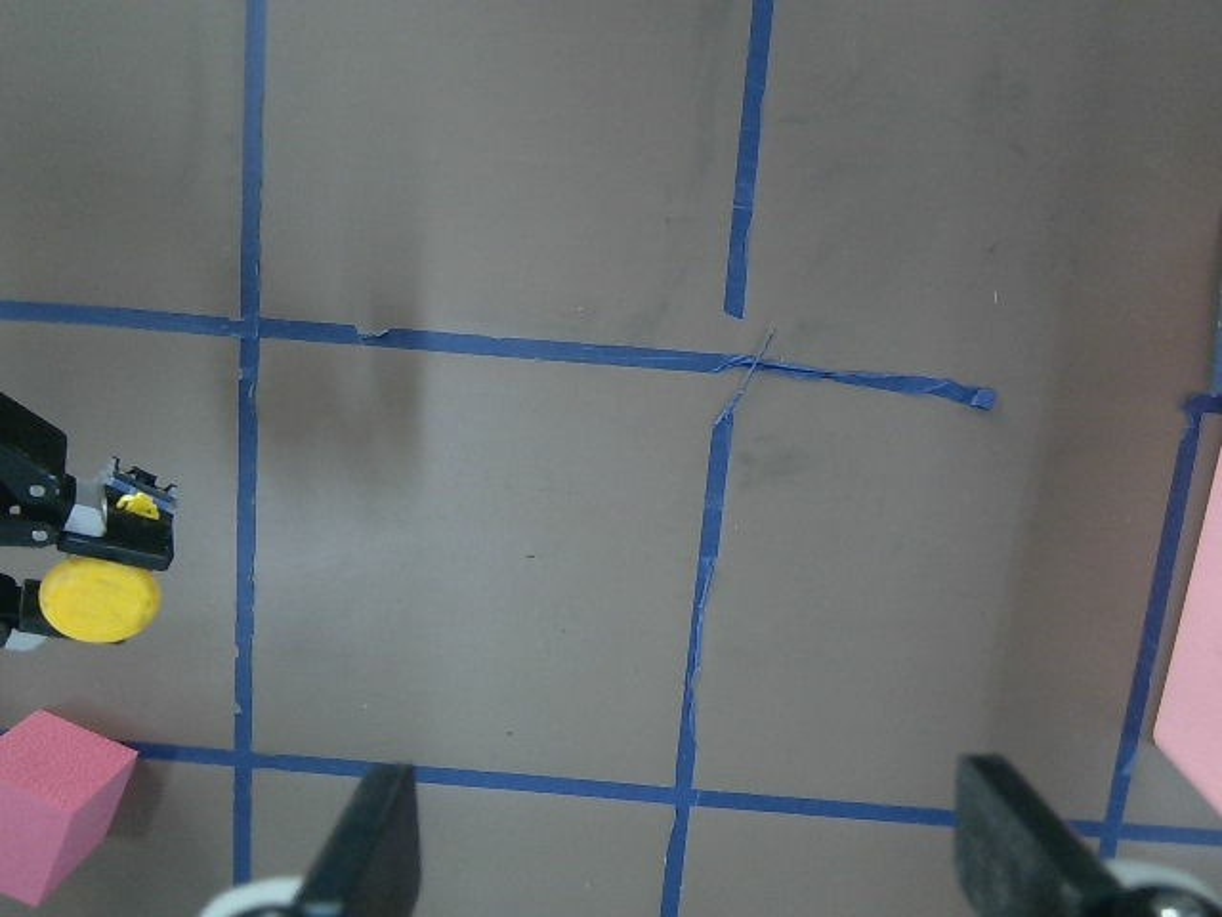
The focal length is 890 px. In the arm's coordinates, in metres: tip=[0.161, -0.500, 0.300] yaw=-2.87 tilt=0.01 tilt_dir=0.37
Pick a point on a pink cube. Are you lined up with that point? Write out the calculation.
Pink cube: pixel (65, 774)
Where the gripper would land: (651, 511)
Offset right in the image ≈ -0.302 m
Offset up in the image ≈ -0.126 m
Image right, in the arm's axes = (cos(yaw), sin(yaw)) = (cos(-2.87), sin(-2.87)) = (-0.963, -0.268)
Image up, in the arm's axes = (-sin(yaw), cos(yaw)) = (0.268, -0.963)
Move = offset right × image right + offset up × image up = -0.302 × (-0.963, -0.268) + (-0.126) × (0.268, -0.963) = (0.257, 0.202) m
New position = tip + move = (0.161, -0.500) + (0.257, 0.202) = (0.418, -0.298) m
Distance to move = √(0.257² + 0.202²) = 0.327 m
Lined up (within 0.02 m)? 0.327 ≥ 0.02, so no
